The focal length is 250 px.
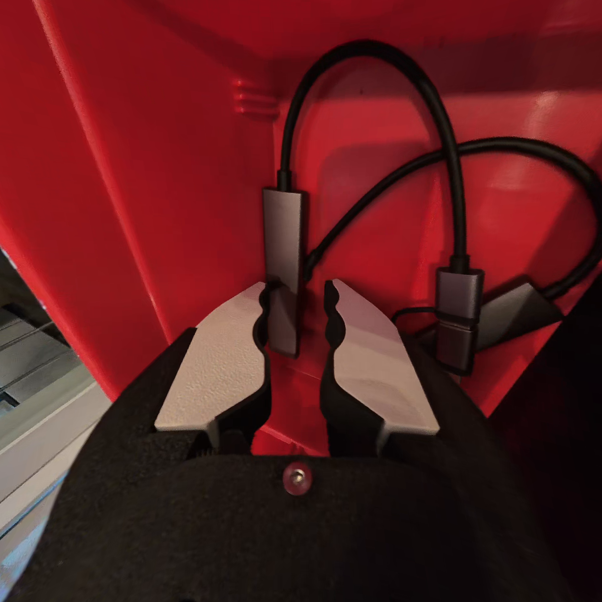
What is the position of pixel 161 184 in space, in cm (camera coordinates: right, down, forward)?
(-4.4, -3.7, 8.0)

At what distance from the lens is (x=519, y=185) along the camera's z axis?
0.090 m

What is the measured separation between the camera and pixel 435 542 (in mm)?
42

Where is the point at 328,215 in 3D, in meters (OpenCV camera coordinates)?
(0.014, -0.043, 0.127)

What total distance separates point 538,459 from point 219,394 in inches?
4.88

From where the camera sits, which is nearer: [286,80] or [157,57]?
[157,57]

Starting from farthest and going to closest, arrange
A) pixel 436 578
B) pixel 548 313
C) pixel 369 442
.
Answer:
pixel 548 313 > pixel 369 442 > pixel 436 578

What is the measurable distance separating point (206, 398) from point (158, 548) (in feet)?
0.101

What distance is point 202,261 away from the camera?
0.343 ft

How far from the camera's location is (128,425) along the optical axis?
62 millimetres

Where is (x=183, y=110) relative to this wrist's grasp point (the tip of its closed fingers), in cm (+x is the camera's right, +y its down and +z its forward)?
(-3.5, -5.1, -6.6)

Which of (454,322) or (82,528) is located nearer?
(82,528)

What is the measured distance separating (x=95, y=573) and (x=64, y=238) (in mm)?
70

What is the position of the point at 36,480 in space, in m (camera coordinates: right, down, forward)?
(-2.236, 1.515, 2.135)

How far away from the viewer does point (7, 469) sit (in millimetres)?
1993

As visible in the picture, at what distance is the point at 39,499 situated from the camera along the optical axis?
207.8 centimetres

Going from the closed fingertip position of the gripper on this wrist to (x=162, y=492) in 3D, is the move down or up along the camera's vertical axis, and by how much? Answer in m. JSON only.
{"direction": "down", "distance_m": 0.044}

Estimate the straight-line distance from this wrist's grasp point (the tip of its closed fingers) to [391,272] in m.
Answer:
0.050

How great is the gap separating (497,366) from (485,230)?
0.229 feet

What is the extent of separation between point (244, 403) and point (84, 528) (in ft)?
0.115

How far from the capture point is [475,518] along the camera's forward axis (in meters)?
0.045

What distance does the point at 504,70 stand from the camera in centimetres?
7.7

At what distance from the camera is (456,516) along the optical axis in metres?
0.045

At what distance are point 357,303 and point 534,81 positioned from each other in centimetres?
8.8

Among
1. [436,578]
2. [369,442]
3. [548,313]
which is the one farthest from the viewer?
[548,313]

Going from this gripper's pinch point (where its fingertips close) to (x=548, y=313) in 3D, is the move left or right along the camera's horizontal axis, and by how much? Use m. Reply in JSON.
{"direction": "right", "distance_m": 0.098}
